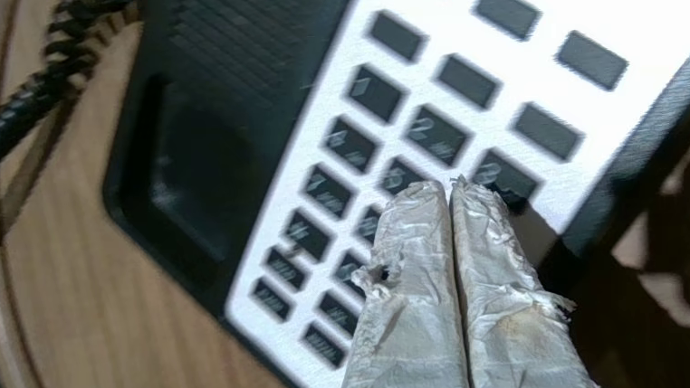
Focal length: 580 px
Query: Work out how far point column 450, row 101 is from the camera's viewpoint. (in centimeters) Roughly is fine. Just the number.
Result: 14
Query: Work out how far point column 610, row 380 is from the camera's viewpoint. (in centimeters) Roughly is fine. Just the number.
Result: 16
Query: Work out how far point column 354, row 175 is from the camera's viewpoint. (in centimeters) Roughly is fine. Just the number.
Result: 15
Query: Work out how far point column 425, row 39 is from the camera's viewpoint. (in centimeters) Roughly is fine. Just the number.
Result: 14
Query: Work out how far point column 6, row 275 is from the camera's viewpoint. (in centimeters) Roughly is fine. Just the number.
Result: 30
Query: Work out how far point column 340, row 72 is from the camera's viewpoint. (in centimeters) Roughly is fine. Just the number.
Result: 15
